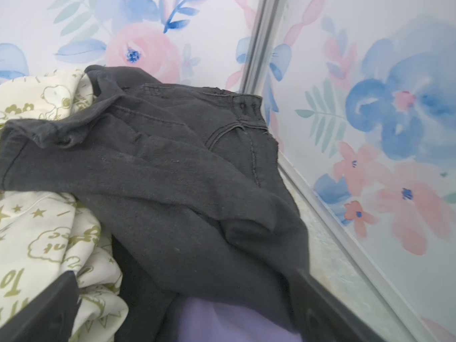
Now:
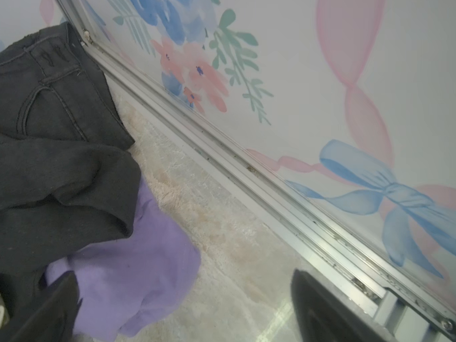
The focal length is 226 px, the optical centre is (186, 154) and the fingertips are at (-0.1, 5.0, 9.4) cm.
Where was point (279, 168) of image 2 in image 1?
out of view
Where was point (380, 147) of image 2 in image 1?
out of view
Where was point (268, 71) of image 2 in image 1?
out of view
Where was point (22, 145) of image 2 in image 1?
[217, 158]
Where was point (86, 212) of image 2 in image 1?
[254, 267]
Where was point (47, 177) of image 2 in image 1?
[238, 201]
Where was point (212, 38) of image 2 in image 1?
out of view
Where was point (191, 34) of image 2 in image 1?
[429, 156]
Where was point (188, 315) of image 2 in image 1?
out of view
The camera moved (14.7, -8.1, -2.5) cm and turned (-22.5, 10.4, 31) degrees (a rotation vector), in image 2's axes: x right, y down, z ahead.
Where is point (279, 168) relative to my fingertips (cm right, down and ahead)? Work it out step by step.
Same point in image 1: out of view, so can't triangulate
Estimated depth ≈ 31.0 cm
Right of the camera = (x − centre x) × depth / focal length = (279 − 186) × 31.0 / 226 = 12.8 cm
Down from the camera = (y − centre y) × depth / focal length = (168 − 154) × 31.0 / 226 = 1.9 cm
From the fingertips = (right, down, depth) − fingertips = (12.8, 1.9, 31.0) − (-0.1, 5.0, 9.4) = (12.9, -3.1, 21.6) cm
Between the fingers? no
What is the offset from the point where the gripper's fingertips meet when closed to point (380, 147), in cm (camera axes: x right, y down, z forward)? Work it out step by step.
Same point in image 1: out of view, so can't triangulate
Estimated depth ≈ 17.5 cm
Right of the camera = (x − centre x) × depth / focal length = (380 − 186) × 17.5 / 226 = 15.0 cm
Down from the camera = (y − centre y) × depth / focal length = (147 − 154) × 17.5 / 226 = -0.5 cm
From the fingertips = (right, down, depth) − fingertips = (15.0, -0.5, 17.5) − (-0.1, 5.0, 9.4) = (15.1, -5.5, 8.1) cm
Between the fingers? no
